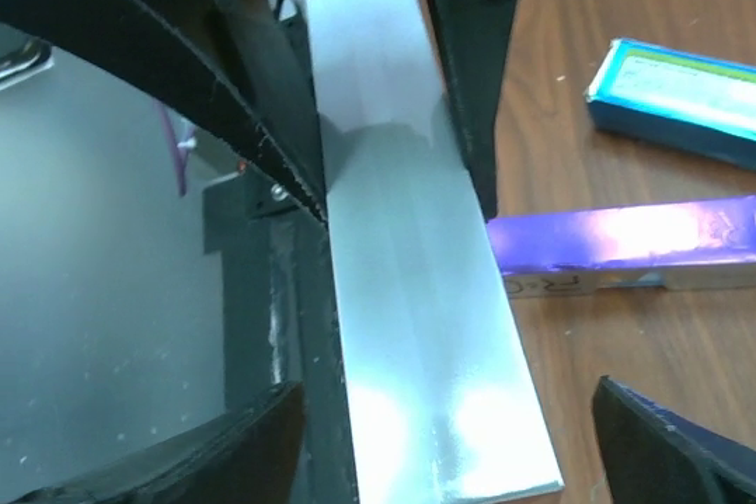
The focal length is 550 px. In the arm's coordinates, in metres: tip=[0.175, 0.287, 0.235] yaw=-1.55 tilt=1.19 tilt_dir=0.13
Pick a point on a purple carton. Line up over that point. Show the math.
Purple carton: pixel (638, 244)
Going straight down, the gripper lands at: (447, 390)
Gap right in the picture ≈ 0.065 m
Gap up in the picture ≈ 0.114 m
Picture right, in the arm's axes = (cos(yaw), sin(yaw)) = (cos(-1.55), sin(-1.55)) = (0.021, -1.000)
Picture up, in the arm's axes = (-sin(yaw), cos(yaw)) = (1.000, 0.021)
Move = gap right * picture right + gap up * picture up = 0.065 * (0.021, -1.000) + 0.114 * (1.000, 0.021) = (0.115, -0.063) m
Goal = tip + move = (0.175, 0.287) + (0.115, -0.063) = (0.290, 0.224) m
Length of the move = sqrt(0.115^2 + (-0.063)^2) = 0.131 m
Already lined up (within 0.02 m)? 0.131 >= 0.02, so no
